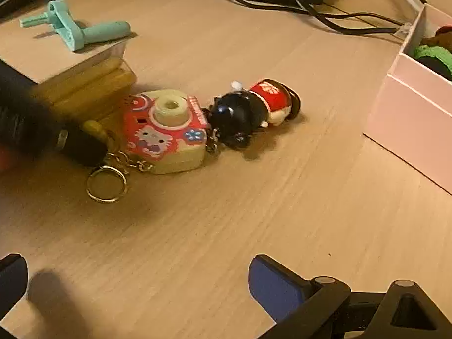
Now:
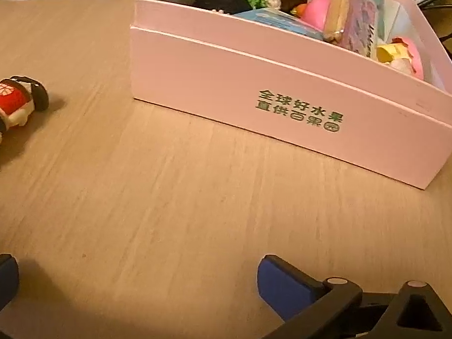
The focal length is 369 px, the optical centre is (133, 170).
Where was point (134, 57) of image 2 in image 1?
[378, 99]
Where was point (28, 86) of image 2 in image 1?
[288, 92]
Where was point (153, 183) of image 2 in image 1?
[380, 211]
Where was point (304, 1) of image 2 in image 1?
out of view
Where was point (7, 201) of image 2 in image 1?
[262, 190]
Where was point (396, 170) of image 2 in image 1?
out of view
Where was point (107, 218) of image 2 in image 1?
[347, 229]
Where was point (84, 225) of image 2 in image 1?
[329, 230]
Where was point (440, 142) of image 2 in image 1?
out of view
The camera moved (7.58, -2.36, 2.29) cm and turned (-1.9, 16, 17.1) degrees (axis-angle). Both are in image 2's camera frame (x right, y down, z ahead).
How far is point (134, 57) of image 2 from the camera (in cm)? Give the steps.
Same point in image 1: (378, 99)
Lens distortion: too large to triangulate
Estimated depth ≈ 20.0 cm
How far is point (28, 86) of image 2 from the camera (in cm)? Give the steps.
Same point in image 1: (288, 92)
Lens distortion: too large to triangulate
Estimated depth ≈ 20.4 cm
